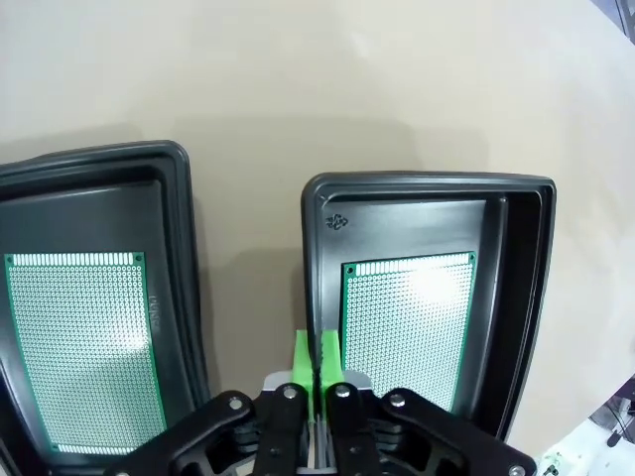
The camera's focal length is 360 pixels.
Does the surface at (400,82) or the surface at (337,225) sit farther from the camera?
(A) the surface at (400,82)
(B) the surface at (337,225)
(A) the surface at (400,82)
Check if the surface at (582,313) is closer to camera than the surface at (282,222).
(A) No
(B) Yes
(A) No
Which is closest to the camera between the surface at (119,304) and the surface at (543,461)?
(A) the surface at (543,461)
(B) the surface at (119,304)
(B) the surface at (119,304)
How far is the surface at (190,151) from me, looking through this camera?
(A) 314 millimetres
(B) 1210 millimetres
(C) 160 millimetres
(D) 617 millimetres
(C) 160 millimetres
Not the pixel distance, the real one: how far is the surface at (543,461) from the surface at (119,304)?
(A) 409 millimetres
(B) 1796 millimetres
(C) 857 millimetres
(C) 857 millimetres
